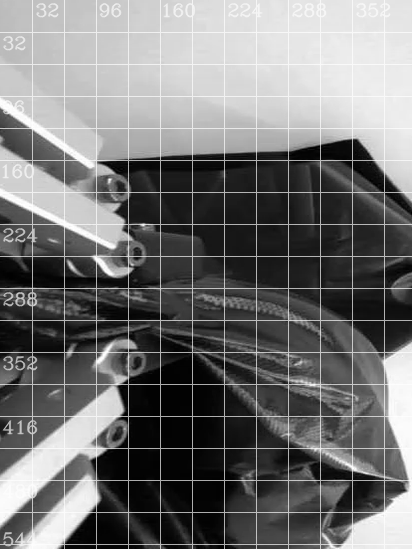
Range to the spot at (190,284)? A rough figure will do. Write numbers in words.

Eleven centimetres.

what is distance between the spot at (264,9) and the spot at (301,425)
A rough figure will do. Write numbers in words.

Thirty-two centimetres.

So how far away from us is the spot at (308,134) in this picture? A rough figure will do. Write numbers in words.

Thirty-one centimetres.

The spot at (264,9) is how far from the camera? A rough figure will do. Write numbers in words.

Twenty-seven centimetres.

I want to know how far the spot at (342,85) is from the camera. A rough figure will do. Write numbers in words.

Twenty-eight centimetres.

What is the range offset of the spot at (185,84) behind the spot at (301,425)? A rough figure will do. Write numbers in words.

Twenty centimetres.

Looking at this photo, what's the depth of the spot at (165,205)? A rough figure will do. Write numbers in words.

Thirty-five centimetres.

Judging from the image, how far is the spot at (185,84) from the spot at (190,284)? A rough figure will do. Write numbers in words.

Twenty-eight centimetres.

